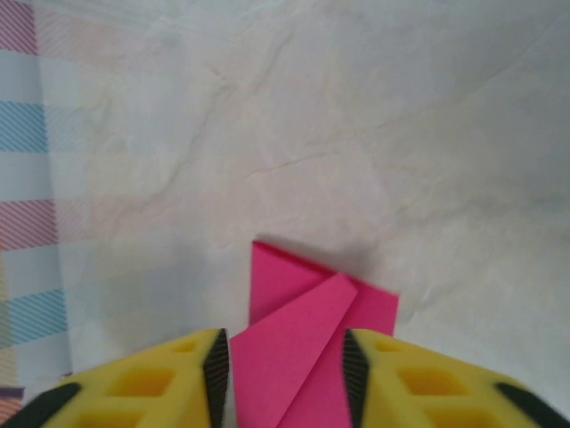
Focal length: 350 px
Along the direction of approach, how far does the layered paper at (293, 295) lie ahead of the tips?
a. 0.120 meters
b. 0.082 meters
b
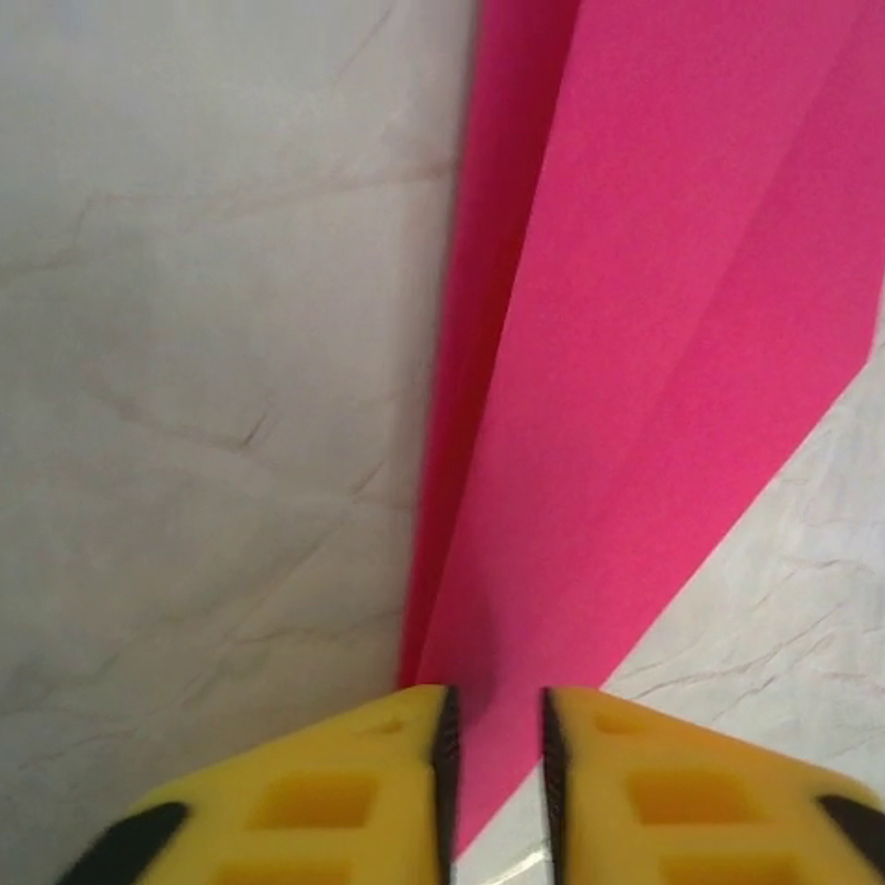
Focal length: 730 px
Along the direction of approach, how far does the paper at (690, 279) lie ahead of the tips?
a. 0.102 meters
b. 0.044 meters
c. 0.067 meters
b
